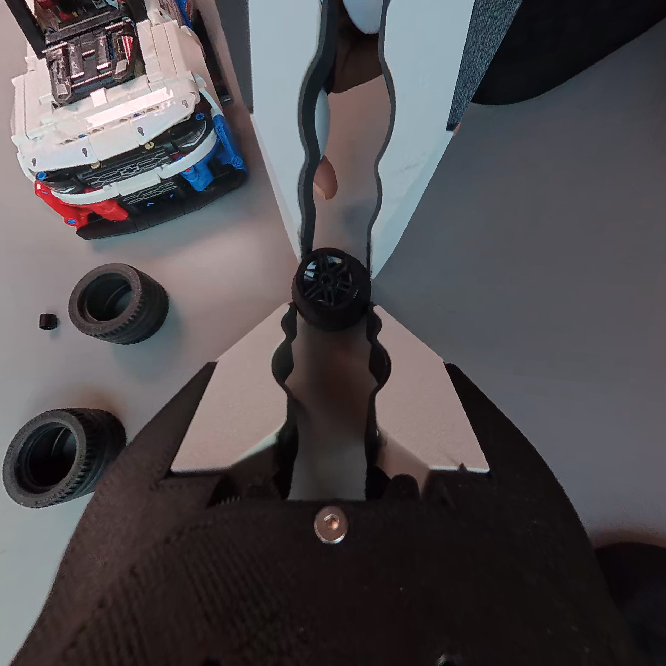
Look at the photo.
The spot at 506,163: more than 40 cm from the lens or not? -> no
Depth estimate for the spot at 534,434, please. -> 13.1 cm
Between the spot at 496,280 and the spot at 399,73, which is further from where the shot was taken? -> the spot at 496,280
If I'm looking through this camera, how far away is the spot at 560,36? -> 17.0 cm
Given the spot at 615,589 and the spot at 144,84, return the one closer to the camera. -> the spot at 615,589
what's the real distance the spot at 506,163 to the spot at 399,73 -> 11.9 cm
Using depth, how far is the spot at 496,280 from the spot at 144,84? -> 21.9 cm
